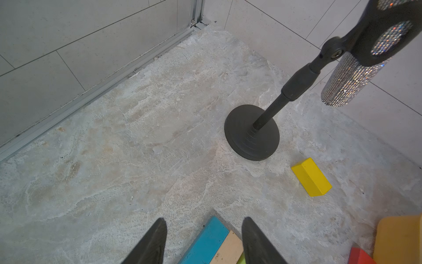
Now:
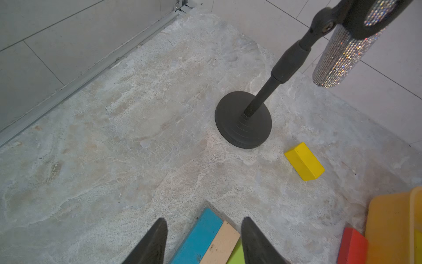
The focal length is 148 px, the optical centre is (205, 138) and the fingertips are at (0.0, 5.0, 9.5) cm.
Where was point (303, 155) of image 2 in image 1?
[310, 170]
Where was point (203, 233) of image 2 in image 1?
[209, 241]
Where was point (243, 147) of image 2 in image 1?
[251, 158]
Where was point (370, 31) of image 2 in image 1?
[377, 59]
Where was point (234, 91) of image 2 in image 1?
[244, 104]
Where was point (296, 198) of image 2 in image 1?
[302, 213]
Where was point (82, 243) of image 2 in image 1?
[94, 242]
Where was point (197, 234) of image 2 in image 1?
[203, 242]
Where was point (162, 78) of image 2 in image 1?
[176, 89]
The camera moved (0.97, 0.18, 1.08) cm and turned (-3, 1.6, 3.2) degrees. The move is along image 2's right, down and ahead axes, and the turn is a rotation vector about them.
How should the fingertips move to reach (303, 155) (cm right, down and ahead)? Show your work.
In image 1: (310, 170)
Lens distortion: small
Without the rotation = (310, 170) rotated by (3, -1.6, -3.2) degrees = (304, 156)
Shift in x = 304 - 303 = 1 px, too small to triangulate
Depth ~ 25.4 cm
Right of the camera ~ 17.0 cm
Down from the camera ~ 2.7 cm
Offset = (right, down, depth) - fingertips = (17.0, 2.7, 25.4) - (0.0, 5.0, 9.5) = (17.0, -2.3, 15.9) cm
Would closing now pinch that exact spot? no
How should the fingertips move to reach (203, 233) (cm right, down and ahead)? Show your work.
In image 1: (209, 241)
Lens distortion: small
Without the rotation = (209, 241) rotated by (3, -1.6, -3.2) degrees = (210, 230)
Shift in x = 210 - 203 = 7 px, too small to triangulate
Depth ~ 19.6 cm
Right of the camera ~ -0.2 cm
Down from the camera ~ 11.8 cm
Offset = (right, down, depth) - fingertips = (-0.2, 11.8, 19.6) - (0.0, 5.0, 9.5) = (-0.2, 6.8, 10.1) cm
Would closing now pinch that exact spot? no
